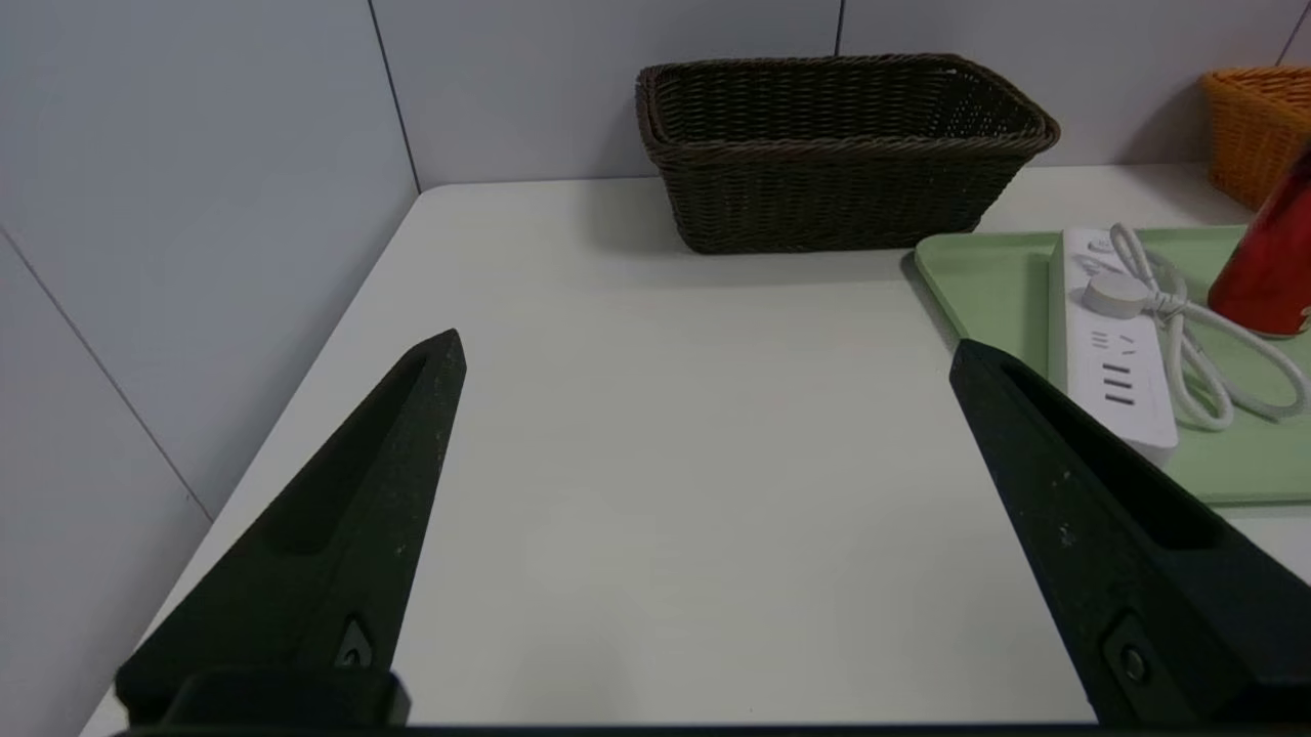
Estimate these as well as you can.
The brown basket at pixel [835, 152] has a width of 268mm.
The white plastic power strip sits 368mm from the camera.
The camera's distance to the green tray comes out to 340mm.
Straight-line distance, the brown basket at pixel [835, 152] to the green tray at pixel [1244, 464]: 286mm.
